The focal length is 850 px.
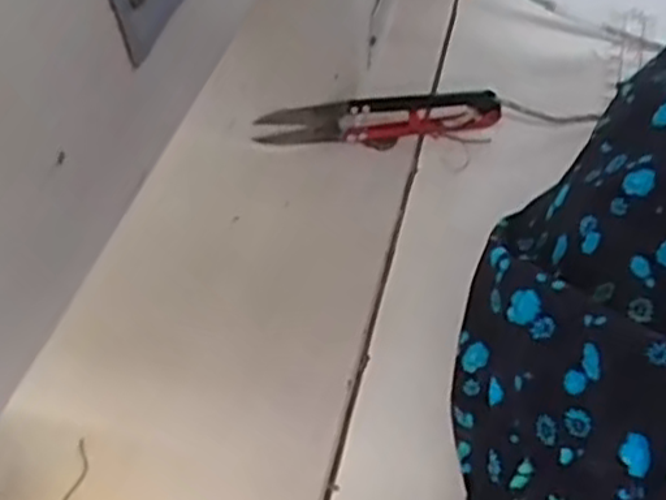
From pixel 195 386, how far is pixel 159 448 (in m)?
0.027

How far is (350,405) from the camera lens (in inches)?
12.14

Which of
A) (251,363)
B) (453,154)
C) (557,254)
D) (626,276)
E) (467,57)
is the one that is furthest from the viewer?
(467,57)

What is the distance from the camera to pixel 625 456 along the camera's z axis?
0.222 metres

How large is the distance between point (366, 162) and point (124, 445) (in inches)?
6.09

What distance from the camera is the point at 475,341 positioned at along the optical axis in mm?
277

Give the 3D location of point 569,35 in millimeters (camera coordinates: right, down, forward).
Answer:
(119, -108, 431)

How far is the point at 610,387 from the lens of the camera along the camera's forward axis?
0.743 feet

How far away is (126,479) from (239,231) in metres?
0.110

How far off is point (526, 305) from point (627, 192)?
0.059 metres

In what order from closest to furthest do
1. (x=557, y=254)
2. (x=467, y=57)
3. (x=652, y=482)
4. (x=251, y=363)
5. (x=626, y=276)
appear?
(x=652, y=482) < (x=626, y=276) < (x=557, y=254) < (x=251, y=363) < (x=467, y=57)

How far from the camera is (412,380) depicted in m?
0.312

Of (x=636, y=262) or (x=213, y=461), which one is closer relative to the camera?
(x=636, y=262)

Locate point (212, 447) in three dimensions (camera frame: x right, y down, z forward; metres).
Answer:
(-0.043, 0.070, 0.303)

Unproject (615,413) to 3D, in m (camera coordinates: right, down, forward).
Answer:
(0.074, 0.043, 0.224)

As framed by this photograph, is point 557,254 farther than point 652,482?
Yes

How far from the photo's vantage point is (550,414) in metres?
0.238

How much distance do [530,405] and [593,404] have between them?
18 millimetres

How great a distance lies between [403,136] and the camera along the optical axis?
1.231ft

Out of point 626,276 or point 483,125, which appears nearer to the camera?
point 626,276

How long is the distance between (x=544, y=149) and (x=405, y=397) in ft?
0.467

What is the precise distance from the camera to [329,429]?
11.91 inches

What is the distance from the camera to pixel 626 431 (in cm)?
22.3
